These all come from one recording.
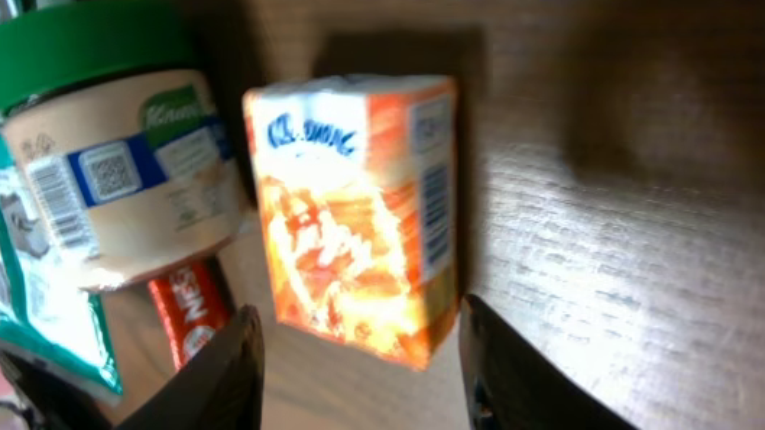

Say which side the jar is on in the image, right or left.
left
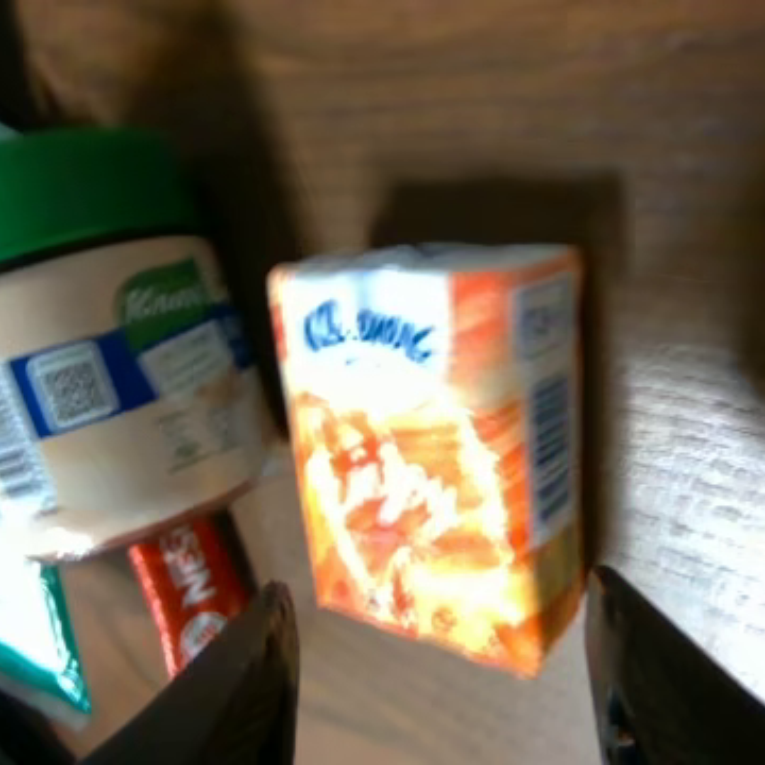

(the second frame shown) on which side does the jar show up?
left
